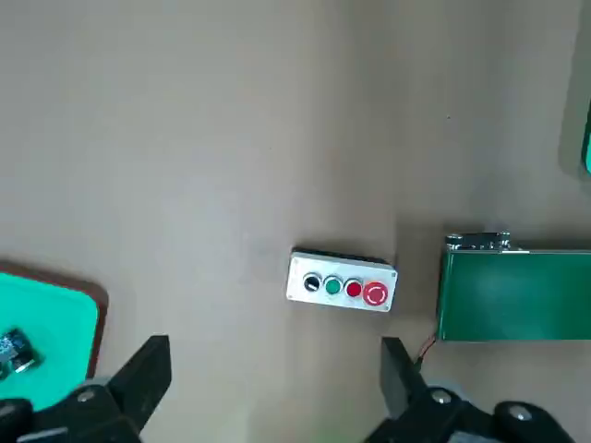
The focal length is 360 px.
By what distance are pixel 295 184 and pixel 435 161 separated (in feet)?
0.789

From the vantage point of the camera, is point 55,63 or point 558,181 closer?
point 55,63

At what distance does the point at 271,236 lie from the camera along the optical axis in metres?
0.618

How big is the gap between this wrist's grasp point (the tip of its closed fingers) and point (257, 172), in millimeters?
467

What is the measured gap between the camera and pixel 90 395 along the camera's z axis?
0.096 m

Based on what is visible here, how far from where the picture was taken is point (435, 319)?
658 millimetres

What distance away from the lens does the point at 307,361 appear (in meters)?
0.664

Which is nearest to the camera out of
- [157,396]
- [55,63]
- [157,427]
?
[157,396]

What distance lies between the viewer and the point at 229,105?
1.886 feet

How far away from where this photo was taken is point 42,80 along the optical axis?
0.557 metres

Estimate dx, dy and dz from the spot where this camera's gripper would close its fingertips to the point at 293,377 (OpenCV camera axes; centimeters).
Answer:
(0.1, 23.3, 51.3)

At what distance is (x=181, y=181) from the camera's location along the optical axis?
59.5 centimetres

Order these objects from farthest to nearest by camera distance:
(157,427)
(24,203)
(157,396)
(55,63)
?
(157,427) → (24,203) → (55,63) → (157,396)

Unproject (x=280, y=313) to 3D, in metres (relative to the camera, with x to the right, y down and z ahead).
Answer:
(-0.030, 0.156, 0.645)

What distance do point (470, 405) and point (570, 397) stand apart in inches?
32.24

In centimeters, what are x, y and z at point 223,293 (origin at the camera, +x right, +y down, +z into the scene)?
(-13.1, 11.9, 63.4)

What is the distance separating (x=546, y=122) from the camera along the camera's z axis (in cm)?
59.9

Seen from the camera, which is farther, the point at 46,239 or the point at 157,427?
the point at 157,427

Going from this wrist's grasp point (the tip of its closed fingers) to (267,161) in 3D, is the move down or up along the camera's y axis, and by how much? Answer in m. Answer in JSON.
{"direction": "up", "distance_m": 0.159}

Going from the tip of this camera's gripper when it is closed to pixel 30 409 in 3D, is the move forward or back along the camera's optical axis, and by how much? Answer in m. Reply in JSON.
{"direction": "back", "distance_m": 0.057}

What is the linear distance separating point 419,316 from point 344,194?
0.874 ft

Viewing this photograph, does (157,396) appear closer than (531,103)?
Yes

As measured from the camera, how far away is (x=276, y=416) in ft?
2.237

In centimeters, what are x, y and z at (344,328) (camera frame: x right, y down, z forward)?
(8.8, 18.6, 65.5)

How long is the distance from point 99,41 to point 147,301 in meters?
0.429

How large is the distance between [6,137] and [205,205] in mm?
332

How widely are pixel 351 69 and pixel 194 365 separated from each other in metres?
0.583
